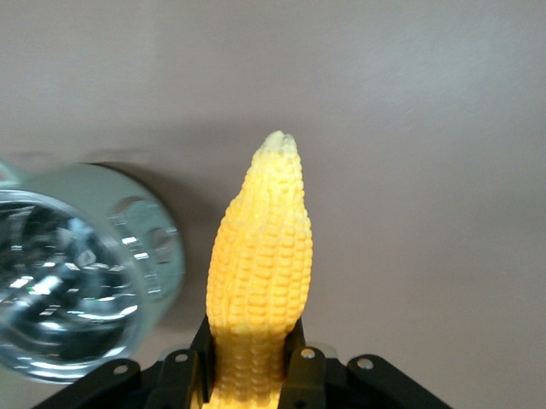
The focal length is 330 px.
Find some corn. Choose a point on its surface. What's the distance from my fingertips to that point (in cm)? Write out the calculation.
Where the fingertips would meet: at (253, 325), depth ≈ 16.4 cm
Corn: at (262, 251), depth ≈ 13.0 cm
Ahead = object depth − fingertip depth = 13.0 − 16.4 = -3.4 cm
Right of the fingertips ≈ 0.6 cm
Down from the fingertips ≈ -4.2 cm
Total distance = √(ahead² + right² + down²) = √((-3.4)² + 0.6² + (-4.2)²) = 5.4 cm
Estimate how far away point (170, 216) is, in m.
0.447
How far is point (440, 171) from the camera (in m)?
0.400
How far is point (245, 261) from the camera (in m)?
0.130
